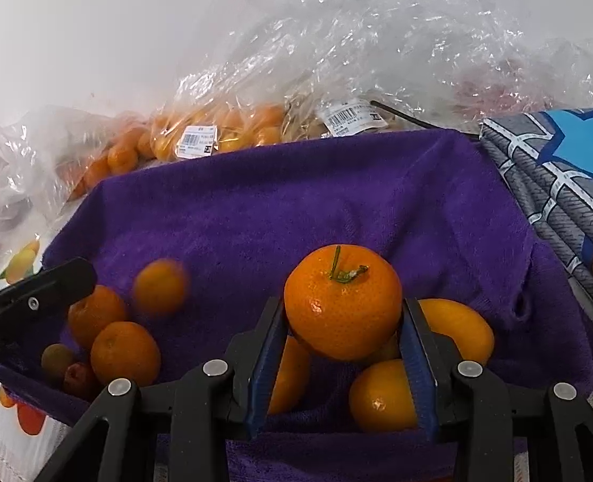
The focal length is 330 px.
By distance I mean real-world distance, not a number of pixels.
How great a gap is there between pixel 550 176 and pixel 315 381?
0.166 m

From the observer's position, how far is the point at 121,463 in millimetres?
48

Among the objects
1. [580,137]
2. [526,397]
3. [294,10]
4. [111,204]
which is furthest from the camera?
[294,10]

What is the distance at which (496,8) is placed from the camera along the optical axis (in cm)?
24.7

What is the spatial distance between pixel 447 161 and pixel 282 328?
0.541ft

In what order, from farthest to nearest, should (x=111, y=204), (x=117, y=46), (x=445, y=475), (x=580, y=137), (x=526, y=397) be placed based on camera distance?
(x=117, y=46) > (x=111, y=204) > (x=580, y=137) > (x=445, y=475) > (x=526, y=397)

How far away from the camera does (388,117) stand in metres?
0.262

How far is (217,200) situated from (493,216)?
20.4cm

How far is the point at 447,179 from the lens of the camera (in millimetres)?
197

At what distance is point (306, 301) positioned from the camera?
104 mm

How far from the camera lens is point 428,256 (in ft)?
0.570

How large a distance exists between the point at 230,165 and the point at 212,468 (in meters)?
0.233

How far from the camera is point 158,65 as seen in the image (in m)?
0.369

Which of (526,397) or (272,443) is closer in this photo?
(526,397)

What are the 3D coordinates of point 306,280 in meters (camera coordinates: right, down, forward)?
(0.003, 0.013, 0.108)

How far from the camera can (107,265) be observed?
235mm

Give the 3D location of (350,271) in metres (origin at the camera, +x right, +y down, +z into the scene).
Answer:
(0.017, 0.010, 0.105)

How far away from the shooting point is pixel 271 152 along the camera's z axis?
24.7 centimetres

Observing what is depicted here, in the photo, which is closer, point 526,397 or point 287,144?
point 526,397

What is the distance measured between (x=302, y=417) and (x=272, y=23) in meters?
0.369

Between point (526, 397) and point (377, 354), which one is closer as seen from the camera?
point (526, 397)

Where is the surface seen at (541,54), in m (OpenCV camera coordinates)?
(0.272, -0.213, 0.249)

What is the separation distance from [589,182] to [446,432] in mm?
167
